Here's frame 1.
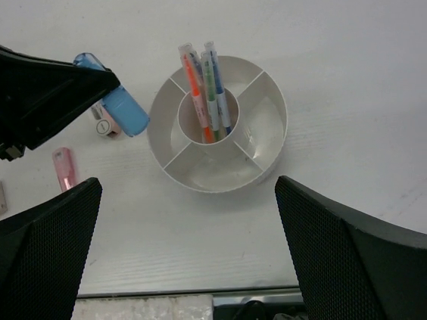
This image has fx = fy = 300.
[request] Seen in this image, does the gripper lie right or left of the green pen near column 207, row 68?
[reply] Left.
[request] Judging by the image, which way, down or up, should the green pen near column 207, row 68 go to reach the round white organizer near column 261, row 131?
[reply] Down.
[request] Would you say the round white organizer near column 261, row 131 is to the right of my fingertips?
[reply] Yes.
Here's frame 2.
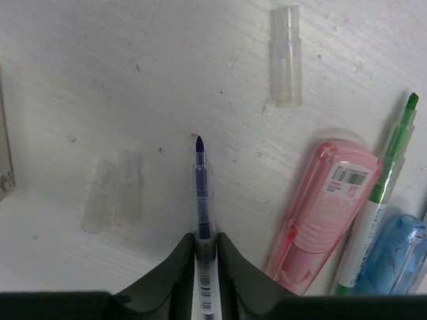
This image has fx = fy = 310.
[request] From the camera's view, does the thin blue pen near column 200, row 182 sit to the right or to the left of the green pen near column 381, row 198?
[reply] Left.
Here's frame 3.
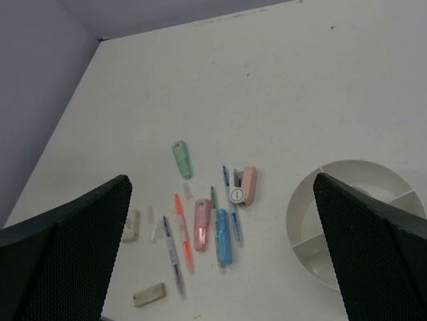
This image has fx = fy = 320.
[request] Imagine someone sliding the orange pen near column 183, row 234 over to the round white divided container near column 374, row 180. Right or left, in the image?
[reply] Right.
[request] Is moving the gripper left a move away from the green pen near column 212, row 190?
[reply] No.
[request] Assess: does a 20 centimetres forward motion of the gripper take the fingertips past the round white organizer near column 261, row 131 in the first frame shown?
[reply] Yes.
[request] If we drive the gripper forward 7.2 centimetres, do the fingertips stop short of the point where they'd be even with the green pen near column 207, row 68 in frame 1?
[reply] Yes.
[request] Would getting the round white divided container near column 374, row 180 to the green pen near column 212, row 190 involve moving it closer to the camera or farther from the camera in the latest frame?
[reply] Farther.
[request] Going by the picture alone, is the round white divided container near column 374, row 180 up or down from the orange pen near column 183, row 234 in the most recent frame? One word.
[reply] Up.
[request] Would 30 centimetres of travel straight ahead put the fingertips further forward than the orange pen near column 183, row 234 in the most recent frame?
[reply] Yes.
